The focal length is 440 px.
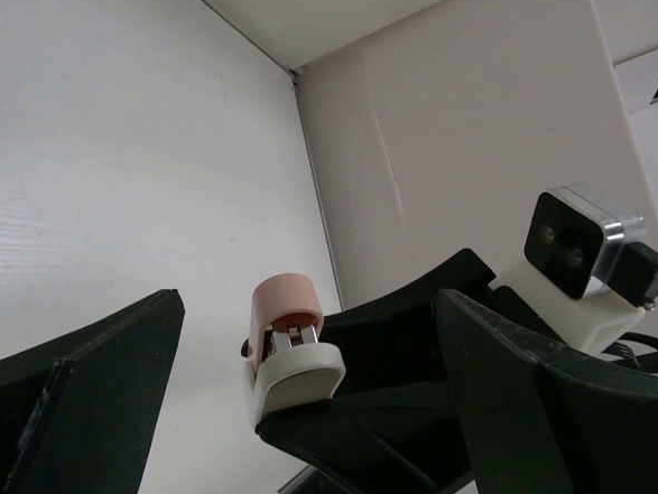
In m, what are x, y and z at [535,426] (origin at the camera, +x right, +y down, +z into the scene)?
(0.039, 0.034, 0.082)

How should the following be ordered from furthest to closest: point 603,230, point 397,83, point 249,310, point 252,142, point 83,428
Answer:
point 397,83 > point 252,142 > point 249,310 > point 603,230 > point 83,428

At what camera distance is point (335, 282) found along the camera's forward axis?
0.851 metres

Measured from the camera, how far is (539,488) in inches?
3.18

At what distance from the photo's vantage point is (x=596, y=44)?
720 mm

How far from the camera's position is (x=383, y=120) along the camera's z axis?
2.902 feet

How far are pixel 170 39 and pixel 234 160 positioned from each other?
0.174 metres

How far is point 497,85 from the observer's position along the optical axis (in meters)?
0.788

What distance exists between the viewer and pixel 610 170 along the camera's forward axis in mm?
708

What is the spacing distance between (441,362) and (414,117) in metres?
0.726

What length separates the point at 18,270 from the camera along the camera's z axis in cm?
31.7

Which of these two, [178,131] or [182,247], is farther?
[178,131]

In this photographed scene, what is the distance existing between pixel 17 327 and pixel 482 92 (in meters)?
0.780

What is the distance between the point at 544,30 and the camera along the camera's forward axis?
754mm

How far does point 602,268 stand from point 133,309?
184 mm

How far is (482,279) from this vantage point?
0.684 ft

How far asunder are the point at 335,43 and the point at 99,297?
70.5 cm

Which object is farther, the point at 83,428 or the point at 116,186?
the point at 116,186

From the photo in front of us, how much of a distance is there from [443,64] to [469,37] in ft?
0.206

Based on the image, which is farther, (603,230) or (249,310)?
(249,310)

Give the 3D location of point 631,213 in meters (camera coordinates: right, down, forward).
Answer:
(0.129, -0.014, 0.187)

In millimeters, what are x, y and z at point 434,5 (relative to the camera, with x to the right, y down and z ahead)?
(202, -464, 839)

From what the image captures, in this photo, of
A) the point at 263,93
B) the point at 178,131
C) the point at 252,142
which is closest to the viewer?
the point at 178,131
